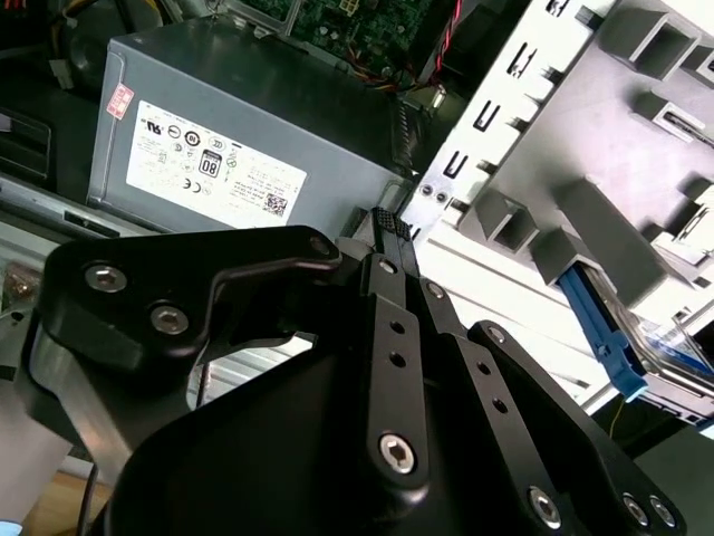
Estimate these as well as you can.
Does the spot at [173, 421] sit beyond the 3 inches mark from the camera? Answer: Nope.
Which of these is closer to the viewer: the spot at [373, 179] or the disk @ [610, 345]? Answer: The nearer one is the spot at [373, 179].
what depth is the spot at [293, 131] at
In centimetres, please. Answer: 19.1 centimetres from the camera.
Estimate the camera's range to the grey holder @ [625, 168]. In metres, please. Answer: Estimated at 0.346 metres.
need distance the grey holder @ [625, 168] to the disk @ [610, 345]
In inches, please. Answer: Somewhere around 5.9 inches.
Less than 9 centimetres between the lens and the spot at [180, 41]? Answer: Nope.
